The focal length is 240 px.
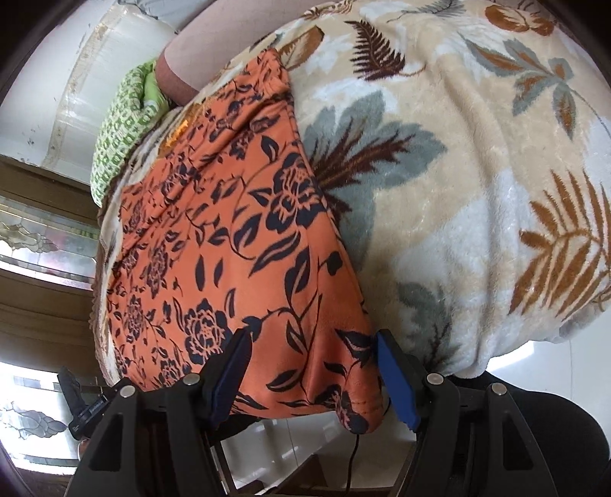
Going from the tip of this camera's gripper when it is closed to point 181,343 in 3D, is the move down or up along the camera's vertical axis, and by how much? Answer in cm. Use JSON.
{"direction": "down", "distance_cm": 4.3}

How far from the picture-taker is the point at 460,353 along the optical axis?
0.375 ft

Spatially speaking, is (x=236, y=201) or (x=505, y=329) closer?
(x=505, y=329)

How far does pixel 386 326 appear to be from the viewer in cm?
13.5

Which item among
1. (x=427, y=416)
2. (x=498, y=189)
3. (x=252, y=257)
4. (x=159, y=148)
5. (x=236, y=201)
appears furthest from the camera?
(x=159, y=148)

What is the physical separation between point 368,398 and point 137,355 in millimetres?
351

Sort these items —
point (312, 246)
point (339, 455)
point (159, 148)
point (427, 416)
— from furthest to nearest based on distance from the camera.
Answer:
point (339, 455) → point (159, 148) → point (312, 246) → point (427, 416)

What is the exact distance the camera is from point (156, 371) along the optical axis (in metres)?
0.25

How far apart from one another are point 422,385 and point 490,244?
8.5 centimetres

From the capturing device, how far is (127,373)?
31.0cm

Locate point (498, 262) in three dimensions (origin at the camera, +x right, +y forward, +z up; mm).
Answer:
(101, 95, 4)

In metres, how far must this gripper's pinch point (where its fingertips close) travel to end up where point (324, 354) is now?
0.02

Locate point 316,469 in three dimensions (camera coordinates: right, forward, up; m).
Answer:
(0.020, 0.516, -0.601)

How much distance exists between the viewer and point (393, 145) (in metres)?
0.14

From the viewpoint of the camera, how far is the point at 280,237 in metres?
0.17

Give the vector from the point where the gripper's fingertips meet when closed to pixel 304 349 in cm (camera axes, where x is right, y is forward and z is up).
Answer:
(-0.5, 1.7, -1.5)

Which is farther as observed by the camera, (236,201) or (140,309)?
(140,309)

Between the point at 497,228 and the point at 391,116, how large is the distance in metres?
0.12

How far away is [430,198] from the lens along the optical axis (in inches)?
4.89

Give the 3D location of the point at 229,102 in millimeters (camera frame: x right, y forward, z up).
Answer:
(-114, 257, 236)

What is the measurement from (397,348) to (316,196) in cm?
10.8

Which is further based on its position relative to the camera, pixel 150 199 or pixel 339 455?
pixel 339 455

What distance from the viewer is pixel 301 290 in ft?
0.49

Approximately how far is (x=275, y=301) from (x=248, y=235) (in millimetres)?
60

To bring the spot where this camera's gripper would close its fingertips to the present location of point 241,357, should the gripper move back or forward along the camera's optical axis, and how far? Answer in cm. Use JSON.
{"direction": "back", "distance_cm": 3.3}

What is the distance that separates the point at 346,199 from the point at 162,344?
262 millimetres

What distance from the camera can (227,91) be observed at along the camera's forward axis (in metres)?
0.27
